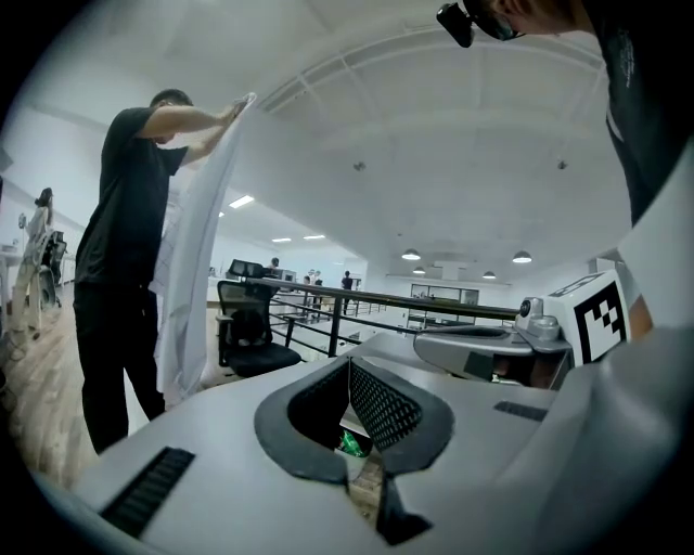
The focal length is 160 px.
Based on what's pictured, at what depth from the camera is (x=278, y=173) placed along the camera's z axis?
92.52 inches

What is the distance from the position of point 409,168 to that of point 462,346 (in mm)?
3726

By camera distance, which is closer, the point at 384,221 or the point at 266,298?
the point at 266,298

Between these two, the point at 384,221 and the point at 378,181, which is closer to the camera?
the point at 378,181

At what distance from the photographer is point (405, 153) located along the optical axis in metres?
2.576

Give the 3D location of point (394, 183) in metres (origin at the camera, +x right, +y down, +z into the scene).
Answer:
(0.999, -2.084, 3.380)

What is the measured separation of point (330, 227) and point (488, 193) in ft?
12.535

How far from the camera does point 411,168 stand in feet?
9.449

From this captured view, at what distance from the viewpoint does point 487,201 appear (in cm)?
307.9

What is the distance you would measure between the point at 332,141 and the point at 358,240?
280.8 centimetres

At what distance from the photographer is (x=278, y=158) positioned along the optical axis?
222.8 cm

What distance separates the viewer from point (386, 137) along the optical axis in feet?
7.586

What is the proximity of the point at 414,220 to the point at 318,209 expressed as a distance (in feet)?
9.432

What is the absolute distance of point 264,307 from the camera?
1.443 m

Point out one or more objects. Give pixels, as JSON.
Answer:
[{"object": "green scrap", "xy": [349, 442]}]

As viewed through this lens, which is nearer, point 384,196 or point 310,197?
point 310,197

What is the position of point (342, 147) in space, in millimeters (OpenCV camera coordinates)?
(-148, -2408, 2641)

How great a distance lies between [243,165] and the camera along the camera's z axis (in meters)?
1.871
